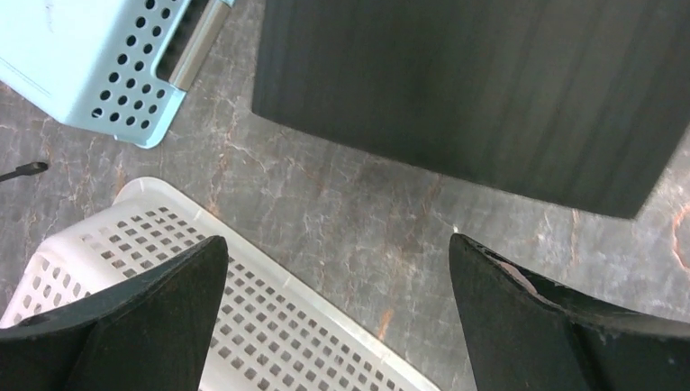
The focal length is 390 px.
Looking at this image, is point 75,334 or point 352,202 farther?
point 352,202

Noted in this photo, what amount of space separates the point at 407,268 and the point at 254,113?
0.575 ft

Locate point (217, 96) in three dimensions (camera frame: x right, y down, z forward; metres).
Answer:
(-0.108, -0.084, 0.328)

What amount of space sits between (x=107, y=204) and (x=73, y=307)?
31.9 cm

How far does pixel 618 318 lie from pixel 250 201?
0.932 ft

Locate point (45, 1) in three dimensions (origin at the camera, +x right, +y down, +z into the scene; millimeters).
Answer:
(-206, -133, 262)

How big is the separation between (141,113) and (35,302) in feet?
0.515

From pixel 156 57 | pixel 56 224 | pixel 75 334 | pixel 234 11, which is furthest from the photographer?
pixel 56 224

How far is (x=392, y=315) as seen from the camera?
0.988ft

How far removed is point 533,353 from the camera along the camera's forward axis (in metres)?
0.085

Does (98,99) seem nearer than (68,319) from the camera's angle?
No

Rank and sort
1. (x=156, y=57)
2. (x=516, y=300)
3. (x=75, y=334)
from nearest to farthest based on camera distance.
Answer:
1. (x=75, y=334)
2. (x=516, y=300)
3. (x=156, y=57)

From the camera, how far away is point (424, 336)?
0.296m

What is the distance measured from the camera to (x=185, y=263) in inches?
4.32

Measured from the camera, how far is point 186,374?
108 millimetres

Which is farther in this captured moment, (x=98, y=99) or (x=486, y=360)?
(x=98, y=99)

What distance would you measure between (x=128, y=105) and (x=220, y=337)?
7.59 inches

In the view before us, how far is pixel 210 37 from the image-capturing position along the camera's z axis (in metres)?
0.322

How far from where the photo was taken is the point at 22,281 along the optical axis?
251 mm

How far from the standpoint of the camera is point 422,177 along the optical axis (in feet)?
0.960

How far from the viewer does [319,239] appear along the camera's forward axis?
0.312m

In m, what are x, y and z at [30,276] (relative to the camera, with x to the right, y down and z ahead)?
(-0.205, 0.053, 0.249)

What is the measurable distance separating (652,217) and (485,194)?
0.107 meters
